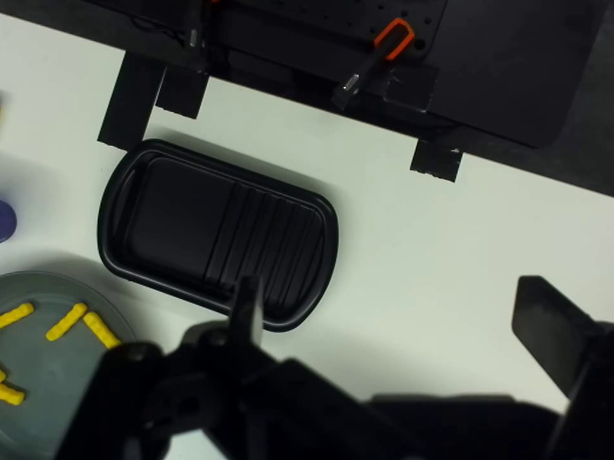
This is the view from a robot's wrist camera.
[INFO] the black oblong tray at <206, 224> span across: 15.4 cm
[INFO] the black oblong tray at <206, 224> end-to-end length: 26.0 cm
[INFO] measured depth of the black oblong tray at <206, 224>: 52.8 cm
